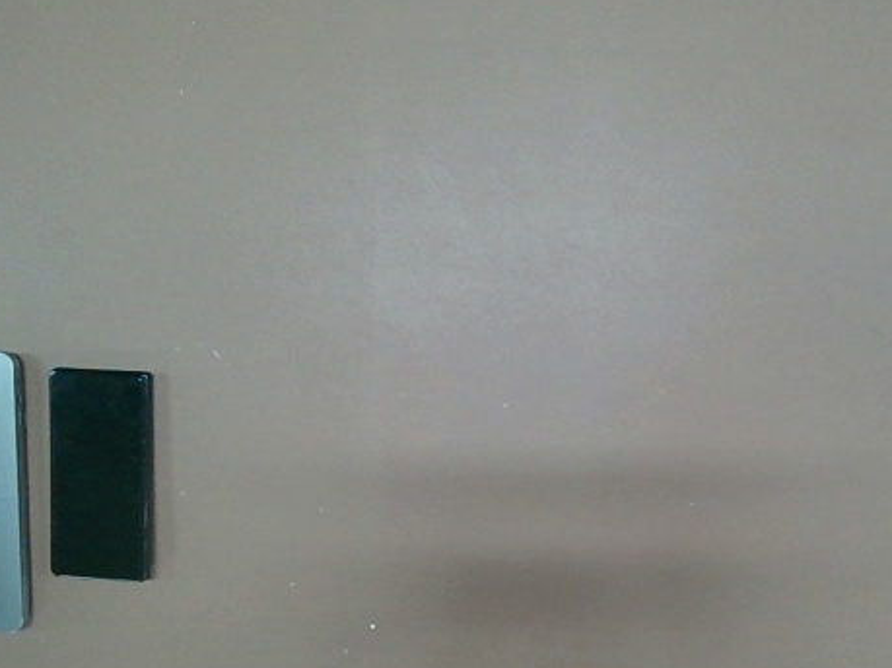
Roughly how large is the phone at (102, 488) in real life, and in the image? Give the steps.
True span: about 15.5 cm
Endpoints: (102, 369), (102, 577)
Span in the image = 577 - 369 = 208 px
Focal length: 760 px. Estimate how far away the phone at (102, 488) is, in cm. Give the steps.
Distance = focal length * true span / span in the image = 760 * 15.5 / 208 = 56.6 cm
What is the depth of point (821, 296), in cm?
54.4
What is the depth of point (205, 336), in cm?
54.7
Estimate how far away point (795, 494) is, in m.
0.561
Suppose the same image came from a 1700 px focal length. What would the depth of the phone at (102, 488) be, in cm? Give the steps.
Distance = focal length * true span / span in the image = 1700 * 15.5 / 208 = 126.7 cm
